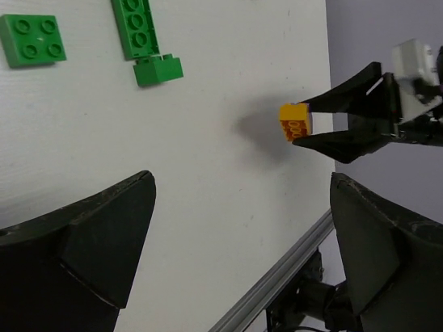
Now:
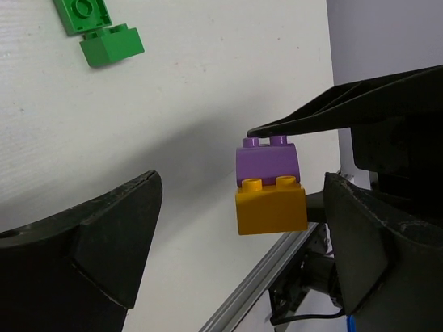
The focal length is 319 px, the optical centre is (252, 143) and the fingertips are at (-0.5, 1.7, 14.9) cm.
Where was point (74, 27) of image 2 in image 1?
[132, 53]
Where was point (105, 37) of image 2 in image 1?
[156, 62]
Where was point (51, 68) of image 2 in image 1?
[110, 84]
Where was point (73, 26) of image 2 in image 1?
[131, 52]
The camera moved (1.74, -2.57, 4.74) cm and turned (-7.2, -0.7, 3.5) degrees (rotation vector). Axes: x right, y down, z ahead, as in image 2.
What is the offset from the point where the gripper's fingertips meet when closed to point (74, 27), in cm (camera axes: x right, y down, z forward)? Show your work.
In image 1: (132, 53)
Lens distortion: small
Corrected for the turn = (132, 53) rotated by (7.2, 0.7, -3.5) degrees = (125, 16)
Shift in x = 125 - 74 = 51 px
Pixels from centre = 125 - 252 = -127 px
Depth = (focal length * move right - pixels from centre * move ahead) / shift = (319 * 1.74 - (-127) * 4.74) / 51 = (555.06 - (-601.98)) / 51 = 1157.04 / 51 = 22.7 cm
Right of the camera ~ -12.9 cm
Down from the camera ~ -8.4 cm
From the fingertips = (right, down, depth) - fingertips = (-12.9, -8.4, 22.7) - (-0.5, 1.7, 14.9) = (-12.4, -10.1, 7.8) cm
If I closed now, would that point be between the fingertips? no
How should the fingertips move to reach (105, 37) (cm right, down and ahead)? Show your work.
In image 1: (156, 62)
Lens distortion: small
Corrected for the turn = (156, 62) rotated by (7.2, 0.7, -3.5) degrees = (150, 24)
Shift in x = 150 - 105 = 45 px
Pixels from centre = 150 - 252 = -102 px
Depth = (focal length * move right - pixels from centre * move ahead) / shift = (319 * 1.74 - (-102) * 4.74) / 45 = (555.06 - (-483.48)) / 45 = 1038.54 / 45 = 23.1 cm
Right of the camera ~ -10.8 cm
Down from the camera ~ -7.8 cm
From the fingertips = (right, down, depth) - fingertips = (-10.8, -7.8, 23.1) - (-0.5, 1.7, 14.9) = (-10.3, -9.5, 8.2) cm
If I closed now, would that point be between the fingertips? no
